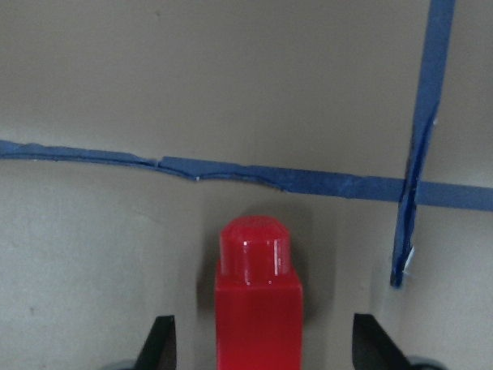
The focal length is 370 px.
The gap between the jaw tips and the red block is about 3 cm.
